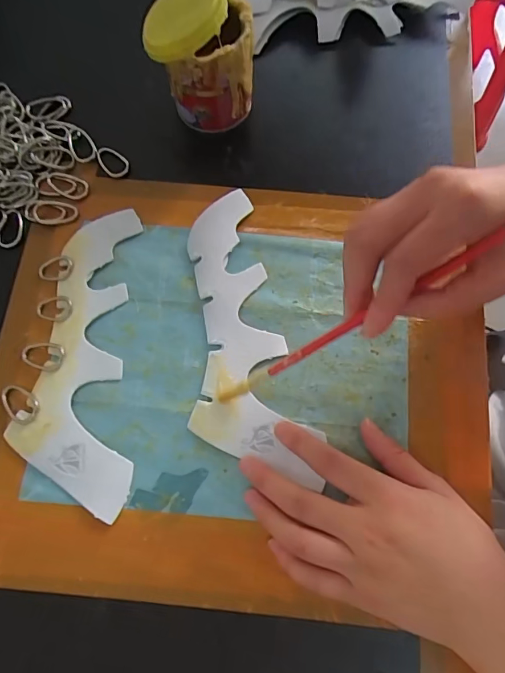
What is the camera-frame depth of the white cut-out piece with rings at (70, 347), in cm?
31.1
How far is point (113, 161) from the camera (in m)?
0.37
